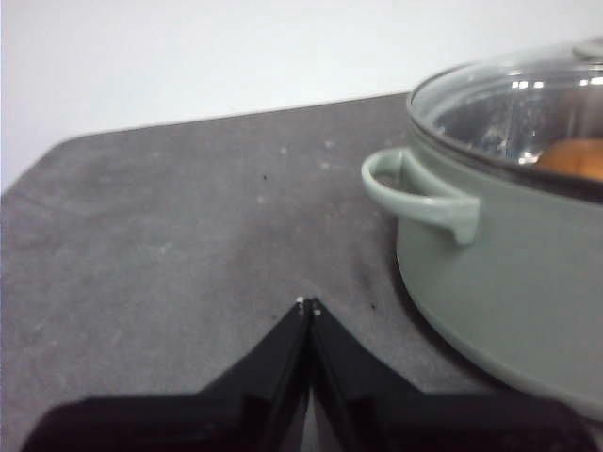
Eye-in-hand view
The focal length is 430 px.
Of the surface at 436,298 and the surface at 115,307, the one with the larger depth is the surface at 115,307.
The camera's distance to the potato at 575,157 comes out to 266 mm.
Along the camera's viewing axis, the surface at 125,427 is 53 mm out.
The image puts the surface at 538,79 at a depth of 316 mm.
